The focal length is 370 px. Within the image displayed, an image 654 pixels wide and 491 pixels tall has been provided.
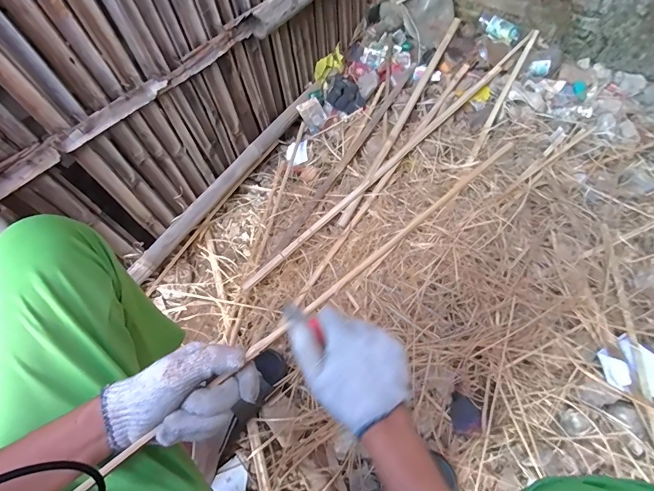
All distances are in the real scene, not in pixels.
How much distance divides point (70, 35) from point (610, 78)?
1.43 m

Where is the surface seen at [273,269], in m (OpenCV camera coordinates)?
(-0.129, 0.059, 0.900)

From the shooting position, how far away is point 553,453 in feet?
2.24

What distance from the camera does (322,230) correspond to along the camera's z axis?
94.9 centimetres

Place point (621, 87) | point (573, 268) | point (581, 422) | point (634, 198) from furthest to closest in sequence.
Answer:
1. point (621, 87)
2. point (634, 198)
3. point (573, 268)
4. point (581, 422)

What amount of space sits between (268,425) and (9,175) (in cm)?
63.6

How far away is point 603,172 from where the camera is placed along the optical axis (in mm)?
990

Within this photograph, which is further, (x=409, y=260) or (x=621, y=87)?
(x=621, y=87)

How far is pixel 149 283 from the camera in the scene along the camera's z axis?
0.94 m

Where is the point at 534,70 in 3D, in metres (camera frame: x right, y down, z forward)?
(0.674, -0.568, 1.201)

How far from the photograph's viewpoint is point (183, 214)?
92.4cm

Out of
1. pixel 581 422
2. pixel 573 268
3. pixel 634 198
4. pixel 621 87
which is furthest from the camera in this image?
pixel 621 87

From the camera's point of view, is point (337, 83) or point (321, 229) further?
point (337, 83)

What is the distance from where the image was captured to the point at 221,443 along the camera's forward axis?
0.69 meters

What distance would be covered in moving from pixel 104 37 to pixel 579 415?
43.90 inches

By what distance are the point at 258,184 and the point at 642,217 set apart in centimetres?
102.1

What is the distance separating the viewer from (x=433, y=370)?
750 millimetres

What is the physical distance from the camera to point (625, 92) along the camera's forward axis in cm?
113.3

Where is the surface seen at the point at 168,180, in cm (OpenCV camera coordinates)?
(-37.6, -15.4, 89.4)

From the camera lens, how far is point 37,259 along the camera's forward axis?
1.446 feet

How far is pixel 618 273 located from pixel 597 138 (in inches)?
17.16

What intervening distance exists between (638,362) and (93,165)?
113.5cm

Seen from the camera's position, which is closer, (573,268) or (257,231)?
(573,268)
